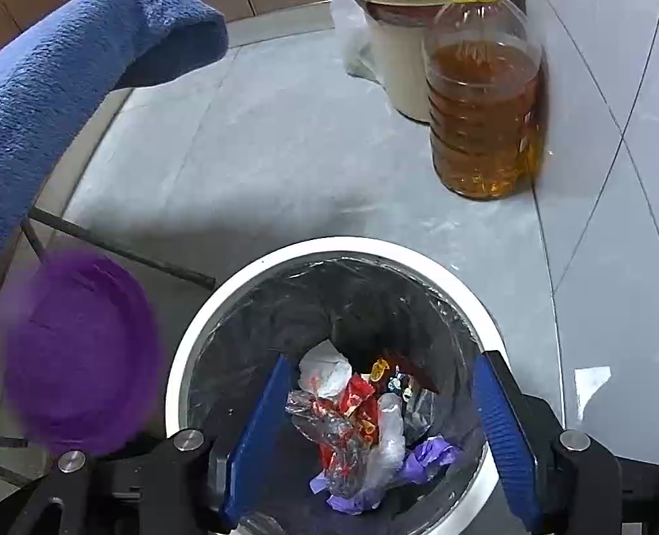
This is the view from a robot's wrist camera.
Would the spot at pixel (315, 302) be more than 300 mm from the camera in this shot?
Yes.
what is distance of the spot at pixel (279, 66) to the camera
Around 928 mm.
Please identify which of the spot at pixel (236, 82) and the spot at pixel (291, 234) is nearest the camera.
The spot at pixel (291, 234).
Which one is more distant from the lens: the spot at pixel (223, 302) or the spot at pixel (374, 448)?
The spot at pixel (374, 448).
